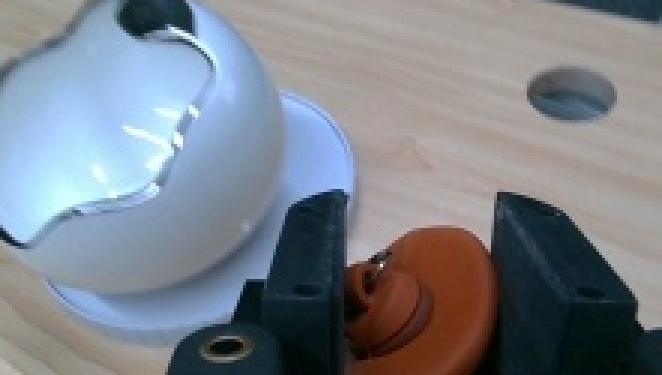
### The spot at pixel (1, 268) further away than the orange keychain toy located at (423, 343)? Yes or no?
Yes.

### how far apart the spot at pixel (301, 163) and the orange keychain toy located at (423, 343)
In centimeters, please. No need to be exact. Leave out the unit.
25

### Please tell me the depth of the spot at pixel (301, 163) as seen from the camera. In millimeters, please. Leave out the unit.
342

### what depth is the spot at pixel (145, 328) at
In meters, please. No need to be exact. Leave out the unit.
0.29

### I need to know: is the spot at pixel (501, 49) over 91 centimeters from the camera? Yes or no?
No.

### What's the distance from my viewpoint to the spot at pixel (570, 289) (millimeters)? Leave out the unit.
73

